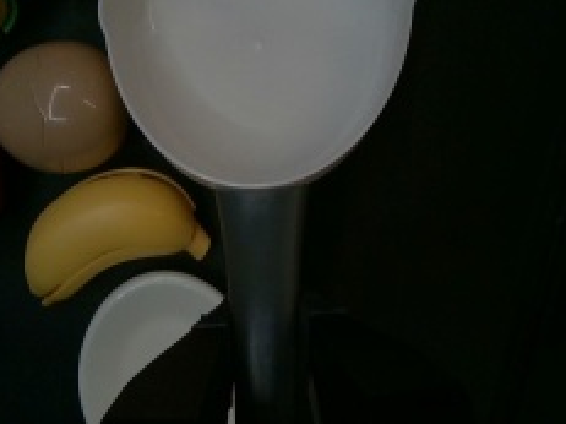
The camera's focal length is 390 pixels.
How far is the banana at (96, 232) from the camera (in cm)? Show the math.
Actual span ≈ 7.9 cm
Opposite edges: (26, 254), (192, 203)
Apparent span = √((192 - 26)² + (254 - 203)²) = 174 px
Distance = focal length × actual span / apparent span = 390 × 7.9 / 174 = 17.7 cm
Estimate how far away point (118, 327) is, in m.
0.20
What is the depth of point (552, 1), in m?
0.17
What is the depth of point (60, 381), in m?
0.22
